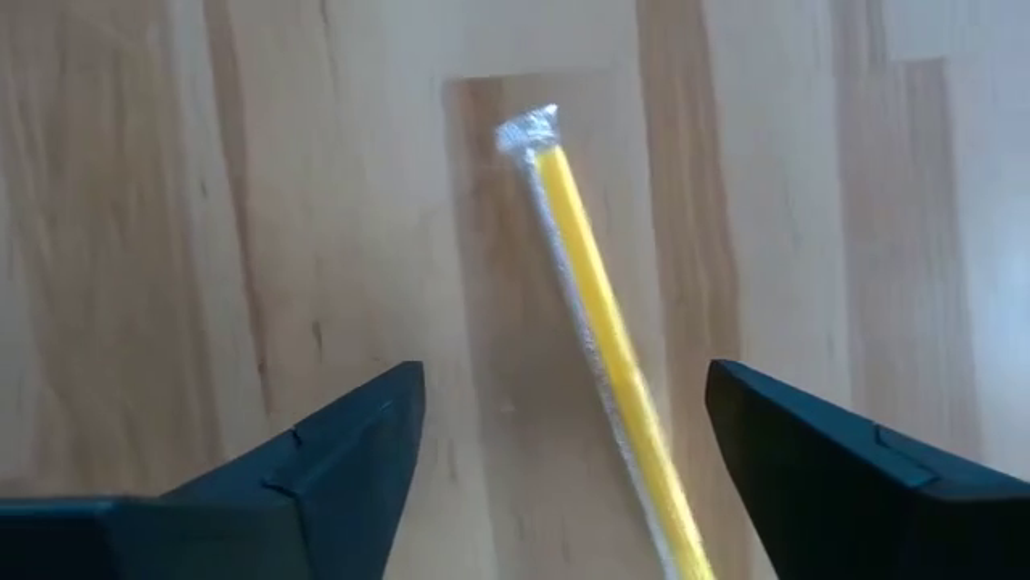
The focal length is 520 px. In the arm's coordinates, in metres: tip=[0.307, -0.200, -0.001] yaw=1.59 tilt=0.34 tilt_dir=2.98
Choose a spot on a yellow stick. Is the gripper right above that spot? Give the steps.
Yellow stick: pixel (628, 381)
Going straight down, the gripper lands at: (576, 379)
Gap right in the image ≈ 0.010 m
Gap up in the image ≈ 0.000 m
Image right, in the arm's axes = (cos(yaw), sin(yaw)) = (cos(1.59), sin(1.59)) = (-0.019, 1.000)
Image up, in the arm's axes = (-sin(yaw), cos(yaw)) = (-1.000, -0.019)
Move = gap right × image right + gap up × image up = 0.010 × (-0.019, 1.000) + 0.000 × (-1.000, -0.019) = (0.000, 0.010) m
Goal = tip + move = (0.307, -0.200) + (0.000, 0.010) = (0.307, -0.190) m
Distance to move = √(0.000² + 0.010²) = 0.010 m
Lined up (within 0.02 m)? 0.010 < 0.02, so yes
